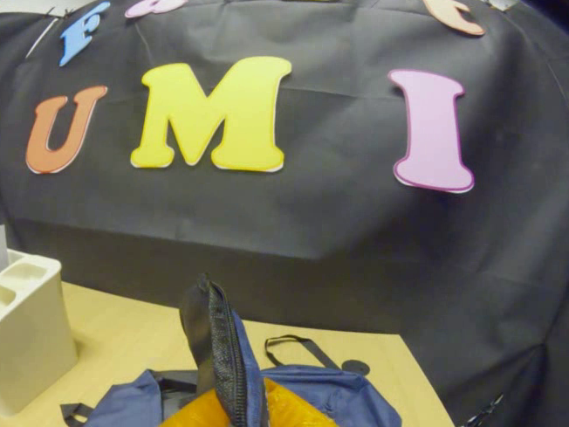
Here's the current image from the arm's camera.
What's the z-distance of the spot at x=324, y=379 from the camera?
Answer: 34.4 cm
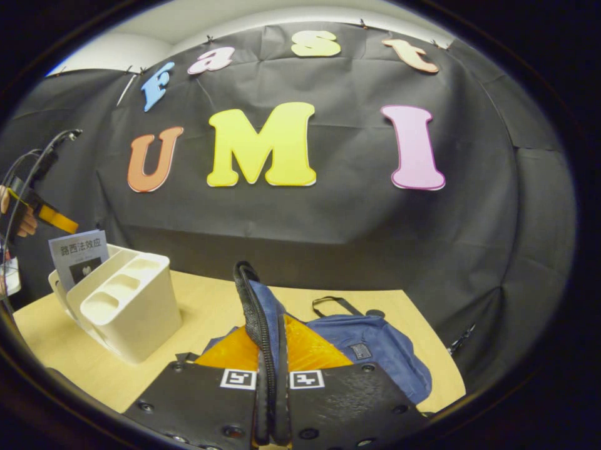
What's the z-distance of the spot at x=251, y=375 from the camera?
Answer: 5.6 cm
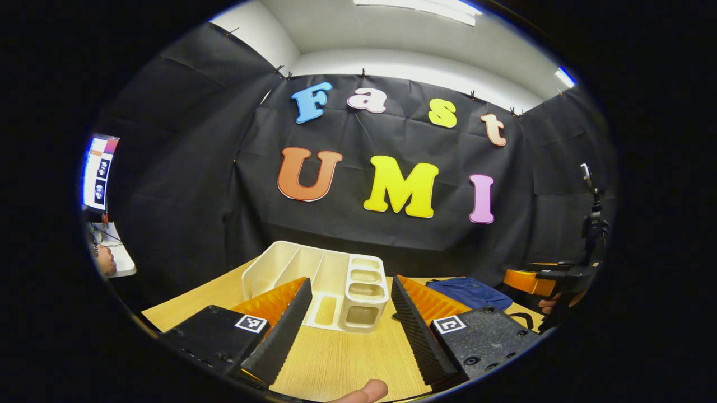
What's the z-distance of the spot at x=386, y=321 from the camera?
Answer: 38.7 cm
